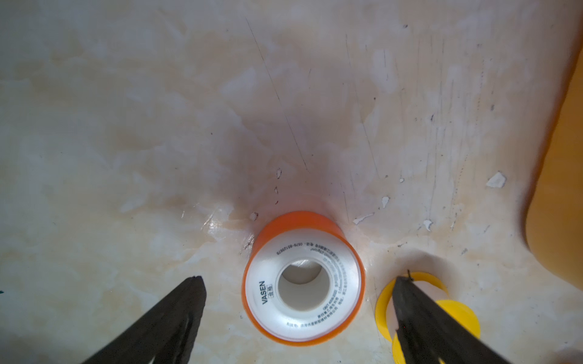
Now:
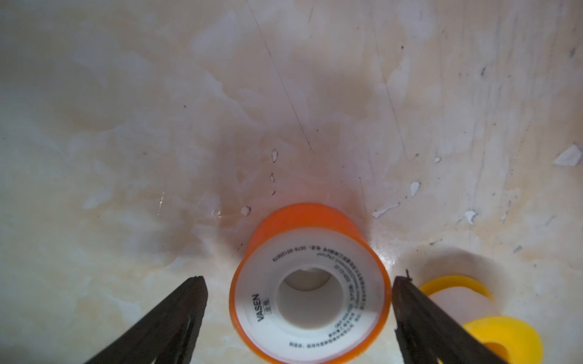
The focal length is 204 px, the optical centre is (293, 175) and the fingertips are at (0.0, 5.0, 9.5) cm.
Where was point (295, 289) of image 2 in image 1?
[291, 282]
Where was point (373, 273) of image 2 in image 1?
[353, 265]
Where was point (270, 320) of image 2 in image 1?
[272, 303]
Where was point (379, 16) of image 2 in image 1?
[358, 76]
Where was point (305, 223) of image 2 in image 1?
[302, 225]
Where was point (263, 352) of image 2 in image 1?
[266, 331]
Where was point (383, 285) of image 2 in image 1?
[360, 275]
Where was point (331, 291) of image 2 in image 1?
[320, 281]
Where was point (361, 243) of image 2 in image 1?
[344, 242]
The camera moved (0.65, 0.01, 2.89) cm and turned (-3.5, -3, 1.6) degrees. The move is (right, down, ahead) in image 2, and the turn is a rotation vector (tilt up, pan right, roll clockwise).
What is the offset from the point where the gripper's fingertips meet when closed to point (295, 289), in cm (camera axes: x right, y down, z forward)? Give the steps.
Same point in image 1: (291, 282)
Lens distortion: small
Corrected for the turn = (291, 282) rotated by (3.5, 3, -1.6) degrees = (304, 267)
Shift in y = 267 - 289 = -22 px
Pixels from centre = 267 - 175 = 92 px
Depth = (focal length · move down - pixels from centre · move ahead) / shift = (204 · 0.01 - 92 · 2.89) / (-22) = (2.04 - 265.88) / (-22) = -263.84 / (-22) = 12.0 cm
Right of the camera ≈ 0.1 cm
Down from the camera ≈ 6.3 cm
Offset = (right, down, depth) - fingertips = (0.1, 6.3, 12.0) - (0.0, 5.0, 9.5) = (0.1, 1.3, 2.5) cm
Between the fingers? no
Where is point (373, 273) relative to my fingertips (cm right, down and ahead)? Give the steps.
Same point in image 1: (353, 265)
Lens distortion: small
Corrected for the turn = (353, 265) rotated by (3.5, 3, -1.6) degrees = (365, 250)
Shift in y = 250 - 273 = -23 px
Pixels from centre = 250 - 175 = 75 px
Depth = (focal length · move down - pixels from centre · move ahead) / shift = (204 · 0.01 - 75 · 2.89) / (-23) = (2.04 - 216.75) / (-23) = -214.71 / (-23) = 9.3 cm
Right of the camera ≈ 3.7 cm
Down from the camera ≈ 4.2 cm
Offset = (right, down, depth) - fingertips = (3.7, 4.2, 9.3) - (0.0, 5.0, 9.5) = (3.7, -0.8, -0.2) cm
Between the fingers? maybe
